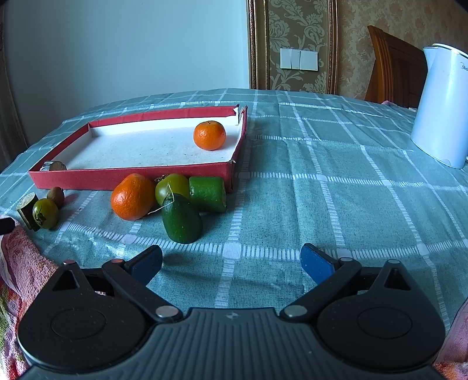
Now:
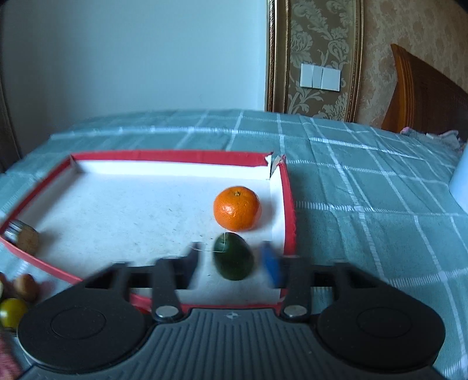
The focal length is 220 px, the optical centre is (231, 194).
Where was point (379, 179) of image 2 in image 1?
[334, 125]
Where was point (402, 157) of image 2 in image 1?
[365, 114]
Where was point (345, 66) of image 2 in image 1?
[322, 48]
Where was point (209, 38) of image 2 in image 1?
[197, 31]
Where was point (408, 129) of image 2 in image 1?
[387, 102]
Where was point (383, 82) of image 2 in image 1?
[362, 61]
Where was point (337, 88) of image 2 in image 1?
[315, 68]
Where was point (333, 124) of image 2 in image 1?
[305, 95]
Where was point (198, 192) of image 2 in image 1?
[185, 134]
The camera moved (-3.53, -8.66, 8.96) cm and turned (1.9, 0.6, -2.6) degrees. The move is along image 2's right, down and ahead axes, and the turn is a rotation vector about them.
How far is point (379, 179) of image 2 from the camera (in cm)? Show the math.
Match in image 1: (334, 125)
Lens distortion: too large to triangulate
Depth by eye ~ 28.7 cm
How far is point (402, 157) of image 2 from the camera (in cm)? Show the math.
Match in image 1: (365, 114)
Lens distortion: too large to triangulate
Depth by eye ~ 36.2 cm
